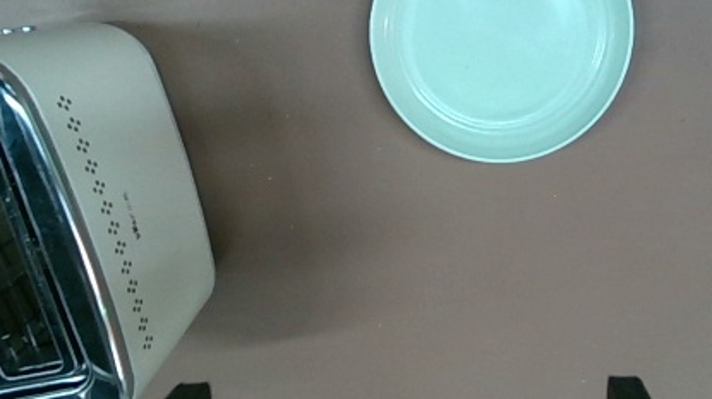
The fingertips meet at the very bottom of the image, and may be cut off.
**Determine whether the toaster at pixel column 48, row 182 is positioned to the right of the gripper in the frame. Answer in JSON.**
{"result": false}

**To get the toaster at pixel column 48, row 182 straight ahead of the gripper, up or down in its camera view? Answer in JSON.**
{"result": "up"}

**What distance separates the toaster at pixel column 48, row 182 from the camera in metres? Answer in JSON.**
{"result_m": 0.358}

